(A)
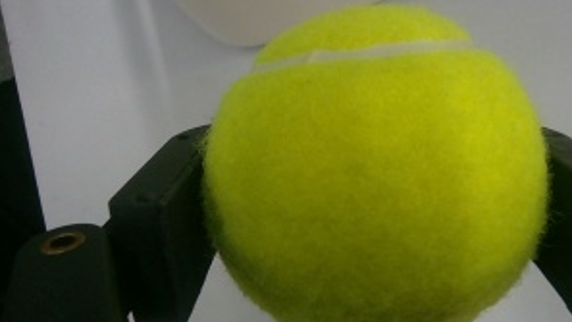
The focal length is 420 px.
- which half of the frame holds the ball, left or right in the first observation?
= right
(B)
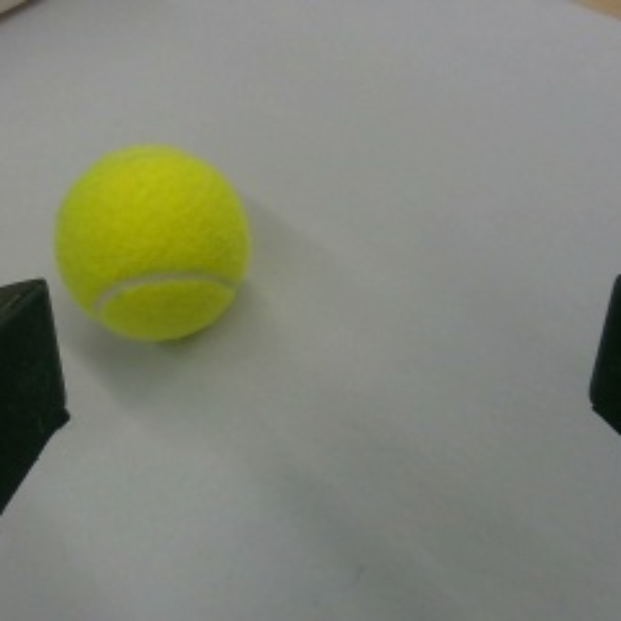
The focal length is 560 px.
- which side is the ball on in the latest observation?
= left
